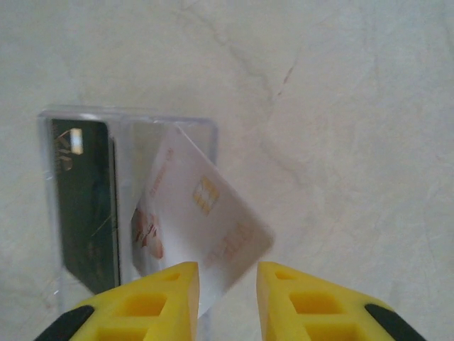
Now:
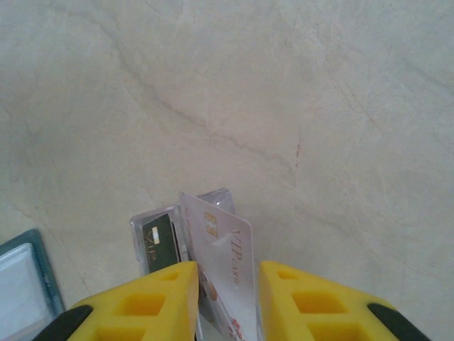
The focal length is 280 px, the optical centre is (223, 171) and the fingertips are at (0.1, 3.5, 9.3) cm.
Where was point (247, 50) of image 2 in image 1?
out of view
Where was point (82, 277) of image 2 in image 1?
out of view
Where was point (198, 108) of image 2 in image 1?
out of view
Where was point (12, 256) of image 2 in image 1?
out of view
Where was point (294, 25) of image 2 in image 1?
out of view
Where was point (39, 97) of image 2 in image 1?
out of view
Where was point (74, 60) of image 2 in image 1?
out of view
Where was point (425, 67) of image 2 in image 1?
out of view
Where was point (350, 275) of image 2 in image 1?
[287, 223]
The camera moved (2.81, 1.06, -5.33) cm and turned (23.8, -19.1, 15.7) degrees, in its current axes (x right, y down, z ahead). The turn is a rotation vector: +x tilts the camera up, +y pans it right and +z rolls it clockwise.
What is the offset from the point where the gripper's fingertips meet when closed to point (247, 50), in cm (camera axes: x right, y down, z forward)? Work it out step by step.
In image 1: out of view, so can't triangulate
Depth by eye ≈ 23.0 cm
Right of the camera = (x − centre x) × depth ÷ focal length = (247 − 223) × 23.0 ÷ 280 = 2.0 cm
Down from the camera = (y − centre y) × depth ÷ focal length = (50 − 171) × 23.0 ÷ 280 = -9.9 cm
From the fingertips = (right, down, depth) − fingertips = (2.0, -9.9, 23.0) − (0.1, 3.5, 9.3) = (1.9, -13.4, 13.7) cm
Would the fingertips close on that exact spot? no
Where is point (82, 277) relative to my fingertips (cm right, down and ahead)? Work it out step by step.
In image 1: out of view, so can't triangulate
Depth by eye ≈ 21.6 cm
Right of the camera ≈ -11.0 cm
Down from the camera ≈ 8.3 cm
From the fingertips = (right, down, depth) − fingertips = (-11.0, 8.3, 21.6) − (0.1, 3.5, 9.3) = (-11.1, 4.8, 12.3) cm
Would the fingertips close on that exact spot? no
